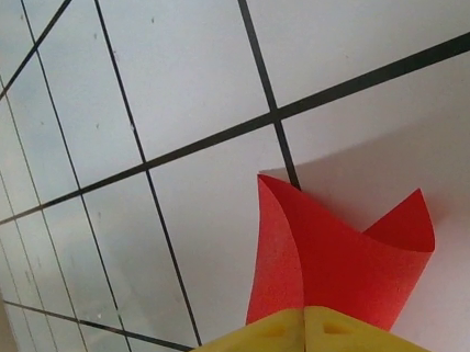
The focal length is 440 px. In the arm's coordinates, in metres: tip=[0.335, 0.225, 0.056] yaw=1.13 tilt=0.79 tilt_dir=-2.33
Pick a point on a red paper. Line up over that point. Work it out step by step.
Red paper: pixel (314, 260)
Spot straight below the gripper: (376, 284)
Gap right in the image ≈ -0.015 m
Gap up in the image ≈ 0.005 m
Image right, in the arm's axes = (cos(yaw), sin(yaw)) = (cos(1.13), sin(1.13)) = (0.427, 0.904)
Image up, in the arm's axes = (-sin(yaw), cos(yaw)) = (-0.904, 0.427)
Move = gap right · image right + gap up · image up = -0.015 · (0.427, 0.904) + 0.005 · (-0.904, 0.427) = (-0.011, -0.011) m
Target = tip + move = (0.335, 0.225) + (-0.011, -0.011) = (0.324, 0.214) m
Distance to move = √((-0.011)² + (-0.011)²) = 0.016 m
Lined up before moving (within 0.02 m)? 0.016 < 0.02, so yes
